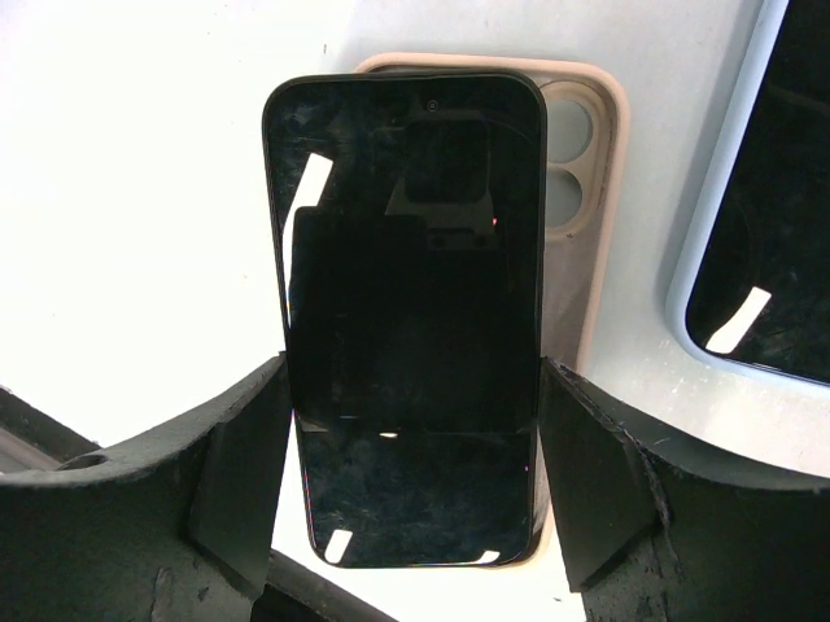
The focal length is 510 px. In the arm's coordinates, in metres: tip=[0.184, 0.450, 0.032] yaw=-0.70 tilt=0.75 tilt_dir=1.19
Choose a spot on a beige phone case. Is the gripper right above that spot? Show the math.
Beige phone case: pixel (584, 195)
Spot straight below the gripper: (416, 371)
Offset right in the picture: about 0.045 m
Offset up in the picture: about 0.050 m
Picture right, in the arm's axes = (cos(yaw), sin(yaw)) = (cos(-0.70), sin(-0.70)) = (0.765, -0.644)
Picture up, in the arm's axes = (-sin(yaw), cos(yaw)) = (0.644, 0.765)
Move = offset right * picture right + offset up * picture up = 0.045 * (0.765, -0.644) + 0.050 * (0.644, 0.765) = (0.067, 0.009) m
Goal = tip + move = (0.184, 0.450) + (0.067, 0.009) = (0.251, 0.459) m
Distance to move = sqrt(0.067^2 + 0.009^2) = 0.068 m
Lined up (within 0.02 m)? 0.068 >= 0.02, so no
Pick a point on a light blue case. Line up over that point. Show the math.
Light blue case: pixel (717, 179)
Spot straight below the gripper: (416, 371)
Offset right in the picture: about 0.077 m
Offset up in the picture: about 0.053 m
Picture right, in the arm's axes = (cos(yaw), sin(yaw)) = (cos(-0.70), sin(-0.70)) = (0.765, -0.644)
Picture up, in the arm's axes = (-sin(yaw), cos(yaw)) = (0.644, 0.765)
Move = offset right * picture right + offset up * picture up = 0.077 * (0.765, -0.644) + 0.053 * (0.644, 0.765) = (0.093, -0.009) m
Goal = tip + move = (0.184, 0.450) + (0.093, -0.009) = (0.277, 0.441) m
Distance to move = sqrt(0.093^2 + (-0.009)^2) = 0.093 m
Lined up before moving (within 0.02 m)? 0.093 >= 0.02, so no
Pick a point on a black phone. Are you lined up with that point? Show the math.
Black phone: pixel (410, 311)
Spot straight below the gripper: (416, 371)
Offset right in the picture: about 0.001 m
Offset up in the picture: about 0.019 m
Picture right, in the arm's axes = (cos(yaw), sin(yaw)) = (cos(-0.70), sin(-0.70)) = (0.765, -0.644)
Picture up, in the arm's axes = (-sin(yaw), cos(yaw)) = (0.644, 0.765)
Move = offset right * picture right + offset up * picture up = 0.001 * (0.765, -0.644) + 0.019 * (0.644, 0.765) = (0.013, 0.014) m
Goal = tip + move = (0.184, 0.450) + (0.013, 0.014) = (0.197, 0.464) m
Distance to move = sqrt(0.013^2 + 0.014^2) = 0.019 m
Lined up (within 0.02 m)? 0.019 < 0.02, so yes
